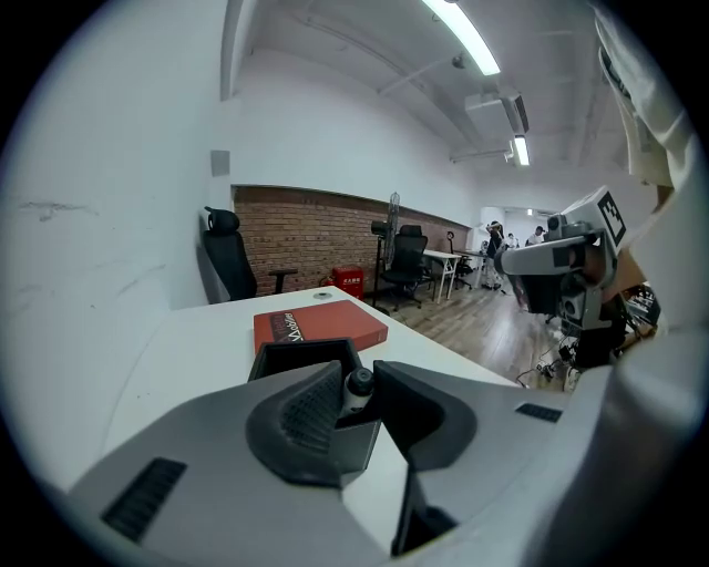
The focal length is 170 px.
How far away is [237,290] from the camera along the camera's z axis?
0.92 meters

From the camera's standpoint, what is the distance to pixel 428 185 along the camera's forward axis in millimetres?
2491

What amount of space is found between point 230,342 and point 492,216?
19.748 ft

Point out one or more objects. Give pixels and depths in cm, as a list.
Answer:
- pen holder [298,353]: 14.5 cm

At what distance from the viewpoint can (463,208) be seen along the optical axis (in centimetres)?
341.0

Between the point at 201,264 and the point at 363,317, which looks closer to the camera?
the point at 363,317

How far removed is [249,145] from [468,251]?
14.154 feet

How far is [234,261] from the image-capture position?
95.4cm

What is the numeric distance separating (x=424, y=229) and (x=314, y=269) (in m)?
2.24

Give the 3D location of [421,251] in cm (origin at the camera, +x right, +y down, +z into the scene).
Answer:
(94.4, -42.1, 225.0)

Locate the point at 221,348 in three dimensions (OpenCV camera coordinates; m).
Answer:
(-0.265, 0.133, 0.267)

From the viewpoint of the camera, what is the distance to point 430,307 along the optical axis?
7.403 feet

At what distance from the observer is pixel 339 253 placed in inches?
80.40

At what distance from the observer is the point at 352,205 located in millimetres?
1970

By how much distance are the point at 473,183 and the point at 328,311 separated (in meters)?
5.28

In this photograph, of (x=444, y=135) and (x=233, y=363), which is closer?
(x=233, y=363)

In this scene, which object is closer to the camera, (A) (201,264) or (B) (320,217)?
(A) (201,264)

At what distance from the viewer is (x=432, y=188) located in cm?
258.0
